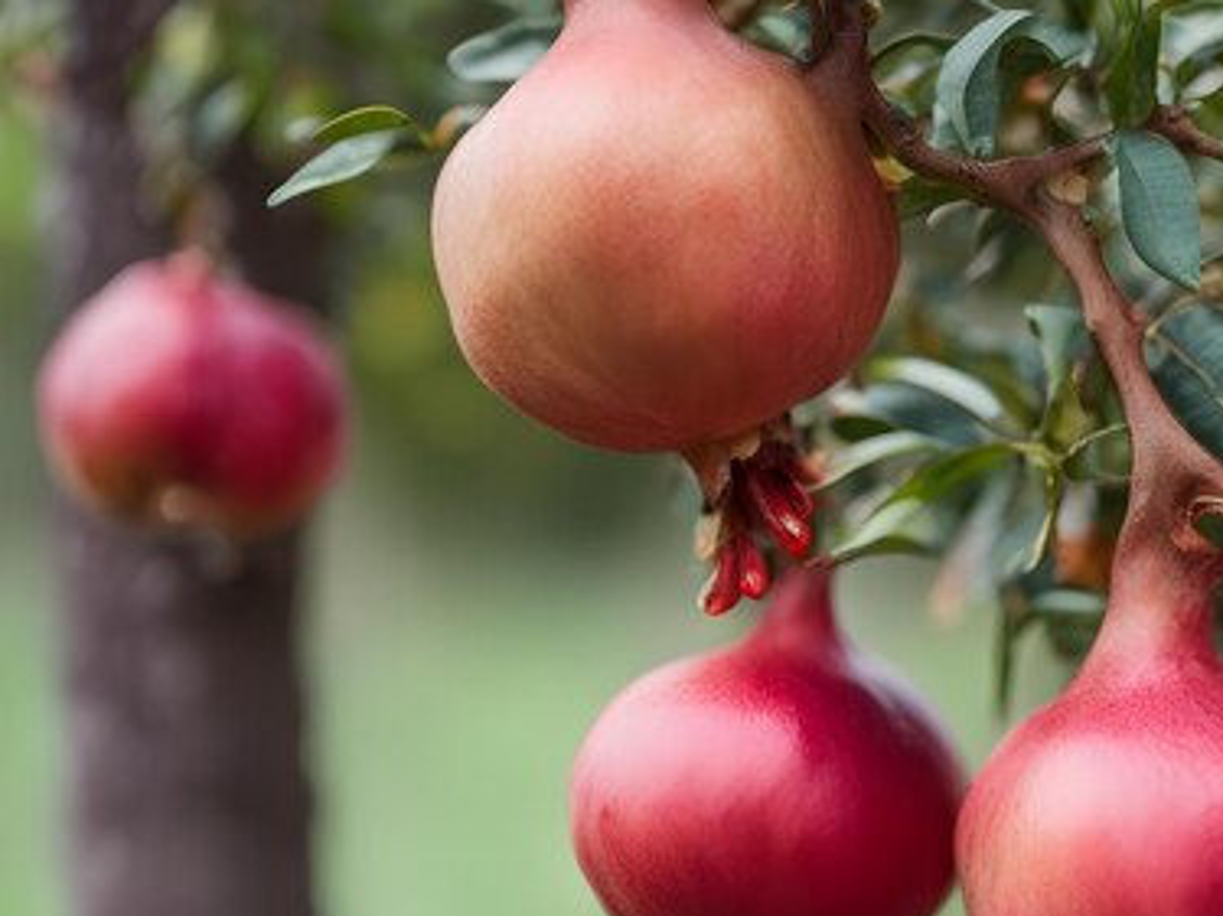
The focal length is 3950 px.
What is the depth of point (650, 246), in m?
0.681
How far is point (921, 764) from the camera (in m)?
0.792
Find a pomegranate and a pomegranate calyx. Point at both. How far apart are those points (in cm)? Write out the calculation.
Pomegranate: at (1169, 855), depth: about 69.4 cm
Pomegranate calyx: at (751, 513), depth: about 74.0 cm
Offset in the image plane: about 9.8 cm
Depth offset = 74.0 - 69.4 = 4.6 cm
Distance = sqrt(offset in the image plane^2 + depth offset^2) = sqrt(9.8^2 + 4.6^2) = 10.8 cm
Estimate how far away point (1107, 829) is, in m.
0.696
